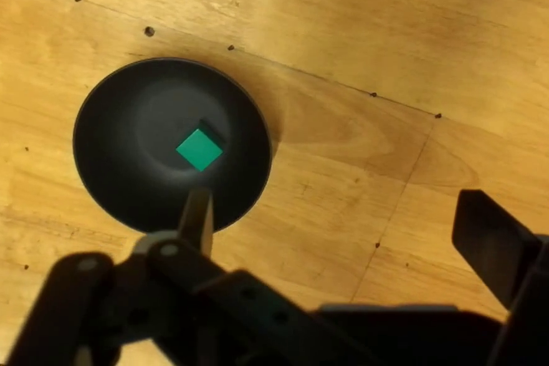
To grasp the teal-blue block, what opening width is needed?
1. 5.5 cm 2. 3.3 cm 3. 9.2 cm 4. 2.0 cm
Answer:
2
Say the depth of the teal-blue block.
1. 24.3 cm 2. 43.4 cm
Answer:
2
